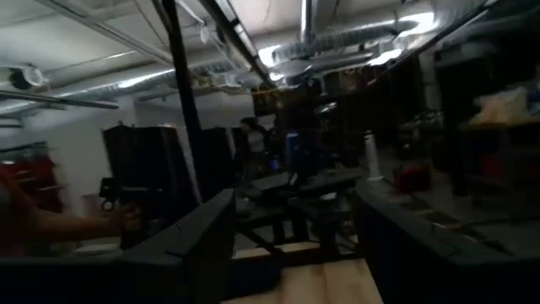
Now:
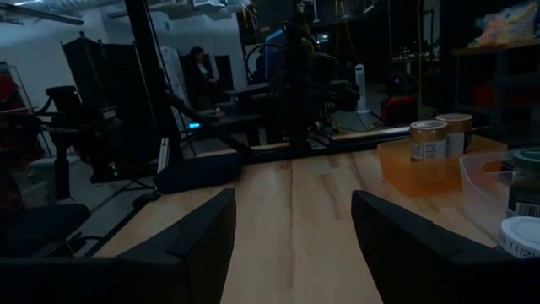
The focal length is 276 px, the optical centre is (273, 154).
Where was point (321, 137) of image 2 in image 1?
[347, 242]
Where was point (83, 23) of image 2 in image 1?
[117, 107]
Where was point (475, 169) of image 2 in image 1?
hidden
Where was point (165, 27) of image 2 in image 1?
hidden
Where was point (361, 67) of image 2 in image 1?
[370, 137]
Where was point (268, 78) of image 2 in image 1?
[290, 169]
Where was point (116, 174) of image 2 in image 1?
hidden
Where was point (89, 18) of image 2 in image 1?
[123, 102]
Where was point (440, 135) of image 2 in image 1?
hidden
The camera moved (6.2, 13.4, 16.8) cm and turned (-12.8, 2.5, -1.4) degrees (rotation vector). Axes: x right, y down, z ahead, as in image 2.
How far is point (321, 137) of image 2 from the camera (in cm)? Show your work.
Same point in image 1: (347, 242)
Lens distortion: small
Without the rotation = (347, 242) rotated by (12.8, -2.5, 1.4) degrees = (330, 179)
Shift in y = 179 − 137 = 42 px
Pixels from centre = 179 − 154 = 25 px
Depth = (focal length × move down − pixels from centre × move ahead) ÷ shift = (276 × 13.4 − 25 × 16.8) ÷ 42 = (3698.4 − 420) ÷ 42 = 3278.4 ÷ 42 = 78.1 cm
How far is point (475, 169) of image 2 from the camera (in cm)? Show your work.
Same point in image 1: hidden, so can't triangulate
Depth ≈ 44.0 cm
